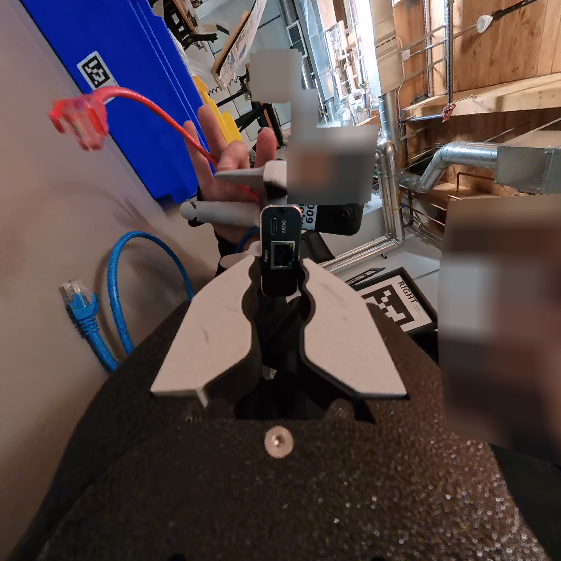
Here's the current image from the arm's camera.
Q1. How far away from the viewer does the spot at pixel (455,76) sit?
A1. Approximately 2.92 m.

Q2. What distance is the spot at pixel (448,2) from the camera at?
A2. Around 2.02 m.

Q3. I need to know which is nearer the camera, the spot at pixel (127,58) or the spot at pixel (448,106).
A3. The spot at pixel (127,58) is in front.

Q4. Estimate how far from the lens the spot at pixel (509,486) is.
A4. Maybe 0.25 m.

